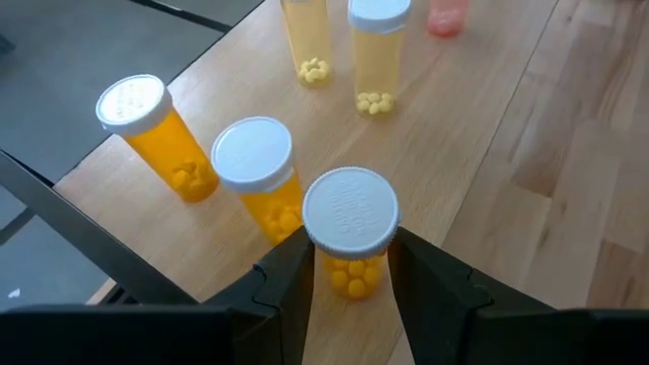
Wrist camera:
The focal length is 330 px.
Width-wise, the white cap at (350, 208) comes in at 0.025 meters.
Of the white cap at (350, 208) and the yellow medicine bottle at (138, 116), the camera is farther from the yellow medicine bottle.
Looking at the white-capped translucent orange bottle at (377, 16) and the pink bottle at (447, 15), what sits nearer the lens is the white-capped translucent orange bottle.
